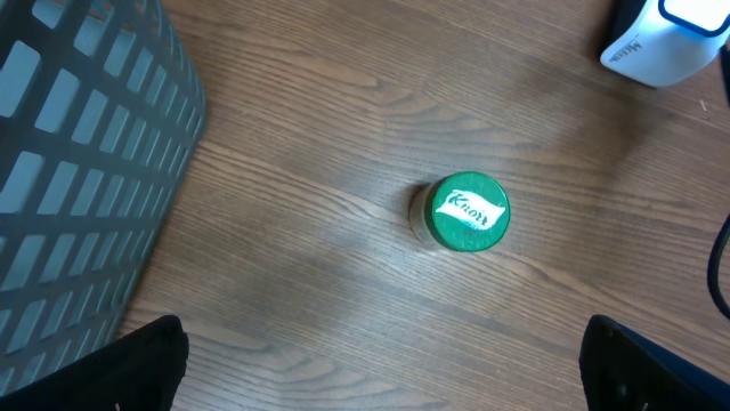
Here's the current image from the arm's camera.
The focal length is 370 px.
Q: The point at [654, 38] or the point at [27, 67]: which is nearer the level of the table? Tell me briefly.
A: It's the point at [654, 38].
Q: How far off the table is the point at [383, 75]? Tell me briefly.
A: It's 0 mm up.
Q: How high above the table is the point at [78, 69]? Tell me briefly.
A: It's 208 mm up.
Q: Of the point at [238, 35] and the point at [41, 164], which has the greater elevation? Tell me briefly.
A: It's the point at [41, 164].
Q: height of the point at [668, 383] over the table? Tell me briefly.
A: It's 309 mm up.
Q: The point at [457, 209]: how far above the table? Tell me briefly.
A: Its height is 86 mm.
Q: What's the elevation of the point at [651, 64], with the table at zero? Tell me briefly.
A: Its height is 31 mm.
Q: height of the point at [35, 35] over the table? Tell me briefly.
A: It's 234 mm up.
